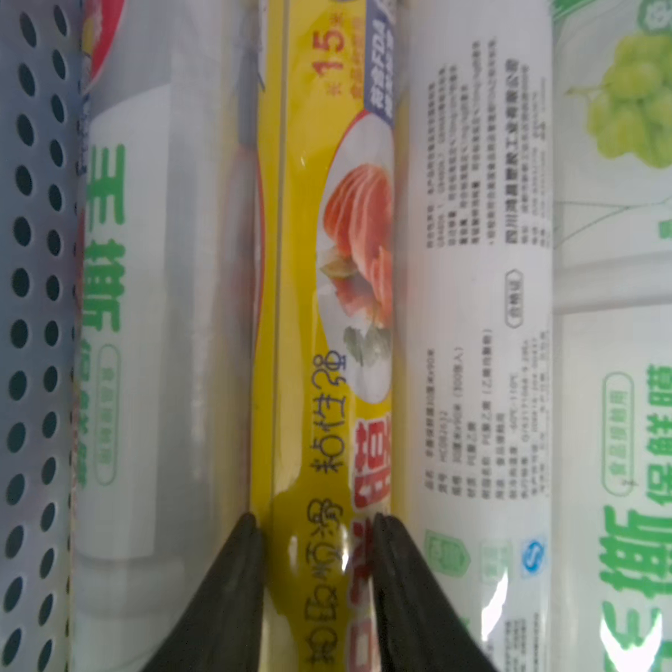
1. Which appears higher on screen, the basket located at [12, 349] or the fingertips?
The basket located at [12, 349]
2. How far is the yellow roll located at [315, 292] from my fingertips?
0.059 meters
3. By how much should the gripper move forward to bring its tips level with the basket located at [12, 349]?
0.036 meters
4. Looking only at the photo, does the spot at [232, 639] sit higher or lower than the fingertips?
Lower
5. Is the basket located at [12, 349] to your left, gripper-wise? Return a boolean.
True
